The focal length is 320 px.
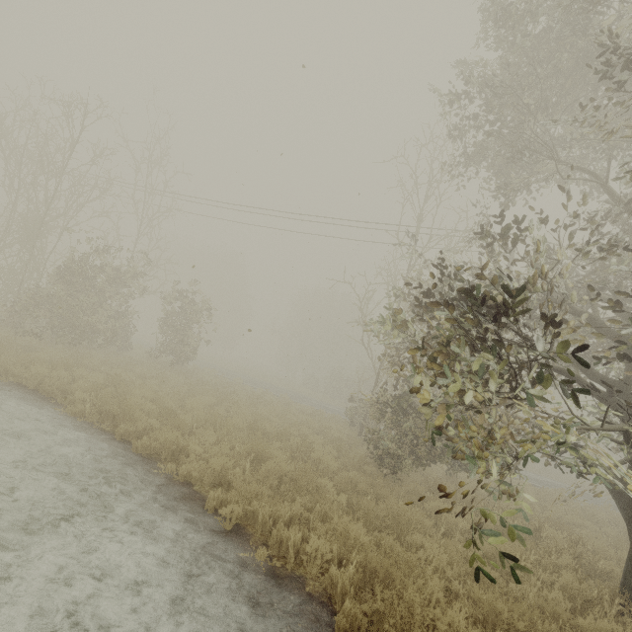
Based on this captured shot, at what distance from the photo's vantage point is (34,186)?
14500 mm

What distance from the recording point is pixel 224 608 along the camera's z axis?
371 centimetres

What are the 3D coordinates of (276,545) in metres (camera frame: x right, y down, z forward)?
(-0.60, 3.52, 4.85)

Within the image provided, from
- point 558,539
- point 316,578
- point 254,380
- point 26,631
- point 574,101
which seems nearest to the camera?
point 26,631

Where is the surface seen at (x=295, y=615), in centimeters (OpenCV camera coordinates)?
(-25, 366, 386)

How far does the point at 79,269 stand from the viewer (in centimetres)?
1359

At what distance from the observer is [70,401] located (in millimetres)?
8438

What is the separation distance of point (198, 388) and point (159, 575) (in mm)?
11213

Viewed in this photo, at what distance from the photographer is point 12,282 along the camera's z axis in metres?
15.1

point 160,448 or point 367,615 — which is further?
point 160,448

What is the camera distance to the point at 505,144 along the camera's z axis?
8742mm

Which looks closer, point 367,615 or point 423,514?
point 367,615

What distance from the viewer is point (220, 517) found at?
5090 mm

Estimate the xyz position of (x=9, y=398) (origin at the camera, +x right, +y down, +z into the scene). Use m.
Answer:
(-7.60, 2.04, 7.84)

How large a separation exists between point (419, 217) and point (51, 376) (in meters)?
14.8

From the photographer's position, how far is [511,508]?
969 centimetres

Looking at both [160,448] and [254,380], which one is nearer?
[160,448]

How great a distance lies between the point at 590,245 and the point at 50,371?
13.2 m

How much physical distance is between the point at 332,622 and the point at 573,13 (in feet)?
43.1

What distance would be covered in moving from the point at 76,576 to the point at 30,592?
41cm

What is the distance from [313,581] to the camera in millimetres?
4516

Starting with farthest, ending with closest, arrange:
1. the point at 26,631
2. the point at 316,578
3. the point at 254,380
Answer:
the point at 254,380 → the point at 316,578 → the point at 26,631
